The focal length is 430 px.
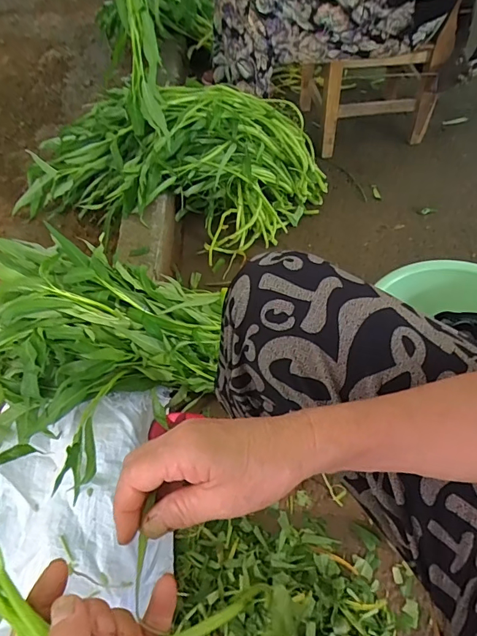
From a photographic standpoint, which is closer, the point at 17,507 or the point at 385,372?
the point at 385,372

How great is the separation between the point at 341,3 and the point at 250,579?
3.920 ft

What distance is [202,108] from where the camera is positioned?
98.5cm

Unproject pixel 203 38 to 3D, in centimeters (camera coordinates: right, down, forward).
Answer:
(-13.0, -105.1, 162.2)

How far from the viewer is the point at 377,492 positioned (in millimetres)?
344

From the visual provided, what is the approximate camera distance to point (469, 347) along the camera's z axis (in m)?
0.360

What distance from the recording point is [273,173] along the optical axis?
108.4 centimetres

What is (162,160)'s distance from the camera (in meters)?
0.920

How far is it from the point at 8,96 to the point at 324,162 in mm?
1157

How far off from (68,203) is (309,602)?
1.007 meters

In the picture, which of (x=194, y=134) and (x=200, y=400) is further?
(x=194, y=134)

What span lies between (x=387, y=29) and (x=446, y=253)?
0.556m

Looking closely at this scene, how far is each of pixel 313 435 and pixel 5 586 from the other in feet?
0.622

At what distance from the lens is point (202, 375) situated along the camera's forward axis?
751 mm

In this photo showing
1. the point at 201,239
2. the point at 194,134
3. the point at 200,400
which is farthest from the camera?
the point at 201,239

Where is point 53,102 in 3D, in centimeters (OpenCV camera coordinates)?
(-64.6, -75.3, 150.7)

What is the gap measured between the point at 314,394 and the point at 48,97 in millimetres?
1633

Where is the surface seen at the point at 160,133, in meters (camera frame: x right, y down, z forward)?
(-0.167, -0.393, 0.920)

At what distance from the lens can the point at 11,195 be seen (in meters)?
1.208

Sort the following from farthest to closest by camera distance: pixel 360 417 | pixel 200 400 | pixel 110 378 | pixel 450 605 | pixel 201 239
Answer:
pixel 201 239 → pixel 200 400 → pixel 110 378 → pixel 450 605 → pixel 360 417

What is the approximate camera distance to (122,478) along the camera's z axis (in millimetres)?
267

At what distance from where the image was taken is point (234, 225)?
3.502 feet

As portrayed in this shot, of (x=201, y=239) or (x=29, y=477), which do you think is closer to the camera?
(x=29, y=477)
